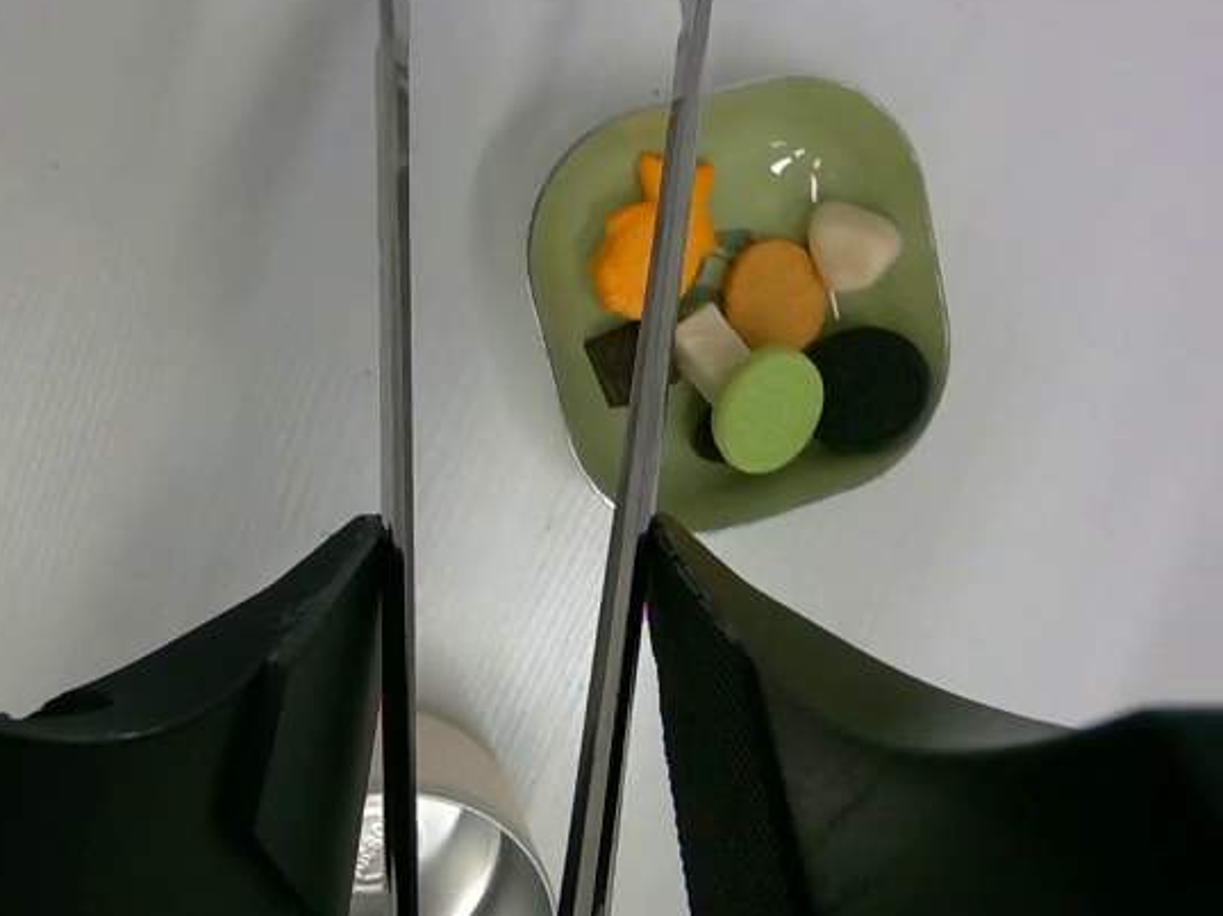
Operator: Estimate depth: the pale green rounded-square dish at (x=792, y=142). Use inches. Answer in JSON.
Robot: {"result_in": 12.1}
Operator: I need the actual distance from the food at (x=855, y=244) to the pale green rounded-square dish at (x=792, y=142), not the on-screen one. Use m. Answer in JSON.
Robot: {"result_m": 0.043}
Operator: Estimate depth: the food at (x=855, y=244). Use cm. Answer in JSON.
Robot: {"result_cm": 31.4}
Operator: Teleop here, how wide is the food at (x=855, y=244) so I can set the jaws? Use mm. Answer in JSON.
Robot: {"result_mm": 31}
